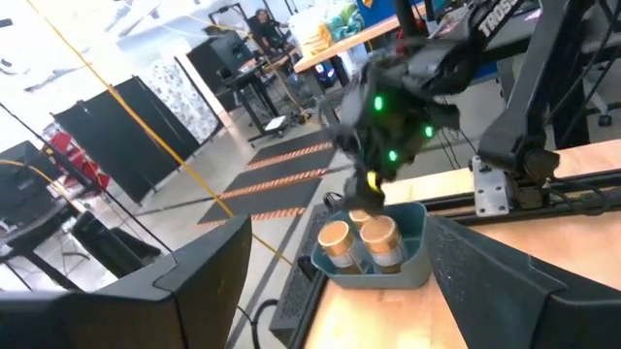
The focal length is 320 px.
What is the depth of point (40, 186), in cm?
227.2
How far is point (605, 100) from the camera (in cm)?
174.5
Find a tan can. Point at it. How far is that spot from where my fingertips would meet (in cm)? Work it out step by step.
Where the fingertips would meet: at (342, 232), depth ≈ 11.0 cm
Tan can: at (380, 234), depth ≈ 49.0 cm
Ahead = object depth - fingertip depth = 49.0 - 11.0 = 38.0 cm
Right of the fingertips ≈ 9.6 cm
Down from the fingertips ≈ 6.9 cm
Distance = sqrt(ahead^2 + right^2 + down^2) = sqrt(38.0^2 + 9.6^2 + 6.9^2) = 39.8 cm
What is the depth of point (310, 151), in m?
3.331
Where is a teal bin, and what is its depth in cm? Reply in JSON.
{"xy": [408, 213], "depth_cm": 56.7}
